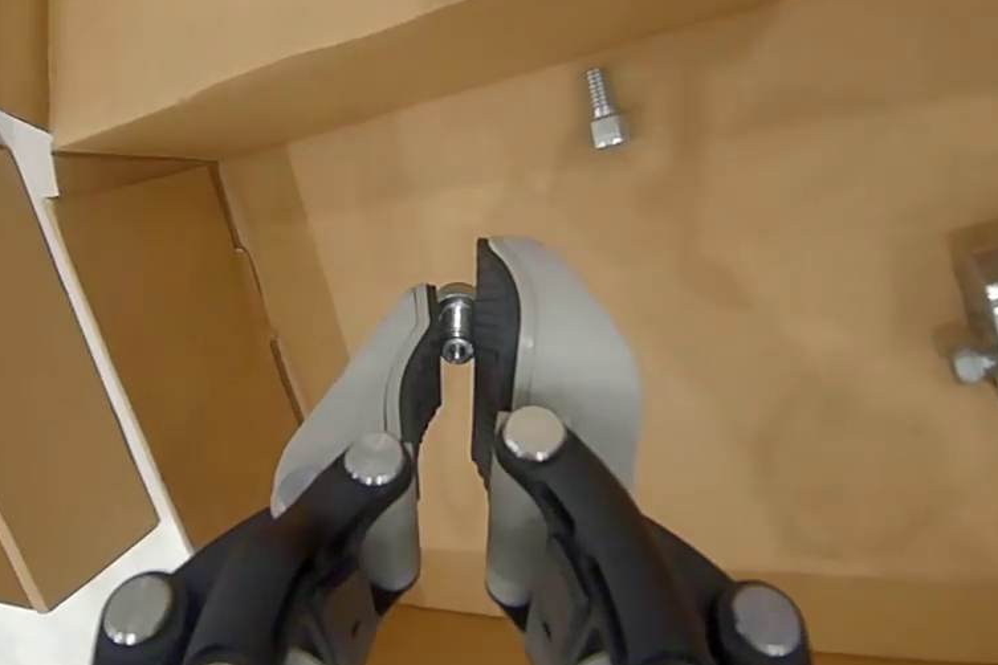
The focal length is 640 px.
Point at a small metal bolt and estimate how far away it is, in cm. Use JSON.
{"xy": [605, 117], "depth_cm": 16.9}
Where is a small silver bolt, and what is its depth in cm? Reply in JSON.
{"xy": [976, 364], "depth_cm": 14.9}
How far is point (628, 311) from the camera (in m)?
0.192
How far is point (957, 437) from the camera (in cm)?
16.7
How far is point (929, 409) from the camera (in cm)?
16.8
